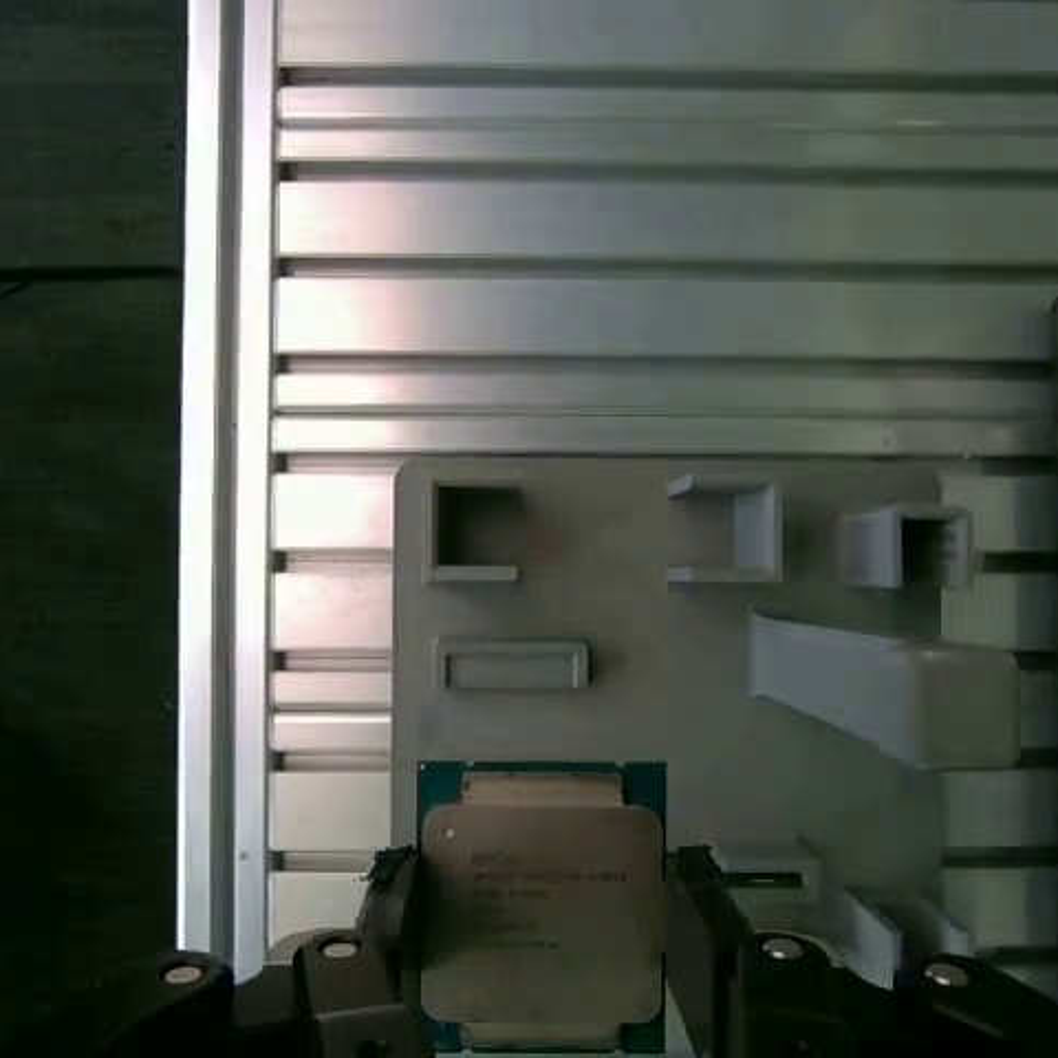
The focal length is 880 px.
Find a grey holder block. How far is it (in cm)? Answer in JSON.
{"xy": [935, 704], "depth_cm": 20.6}
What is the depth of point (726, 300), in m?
0.356
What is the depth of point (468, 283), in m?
0.355
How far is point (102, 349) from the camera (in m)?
1.201
